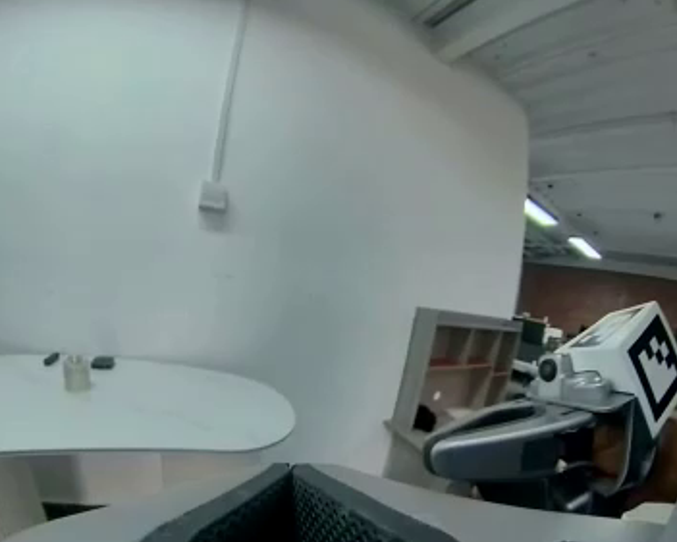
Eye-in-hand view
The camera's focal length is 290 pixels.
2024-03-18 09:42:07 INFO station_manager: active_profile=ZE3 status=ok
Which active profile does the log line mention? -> It's ZE3.
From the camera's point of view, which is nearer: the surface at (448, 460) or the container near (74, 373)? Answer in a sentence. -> Of the surface at (448, 460) and the container near (74, 373), the shallower in depth is the surface at (448, 460).
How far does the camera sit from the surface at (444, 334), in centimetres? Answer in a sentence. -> From the viewpoint of this photo, the surface at (444, 334) is 141.4 cm away.
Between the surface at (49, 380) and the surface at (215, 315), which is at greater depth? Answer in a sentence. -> Of the surface at (49, 380) and the surface at (215, 315), the more distant from the viewpoint is the surface at (215, 315).
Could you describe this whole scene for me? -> This is an indoor space with a large, plain white wall and a white table with a rounded end, holding a few small items. To the right there is a shelving unit and a grey and black device next to a white box with a black-and-white square marker. Behind them, the room opens up under a pale ceiling with bright lights.
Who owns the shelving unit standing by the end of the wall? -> The photo can't tell me who owns the shelving unit.
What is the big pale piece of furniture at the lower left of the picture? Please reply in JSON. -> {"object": "table"}
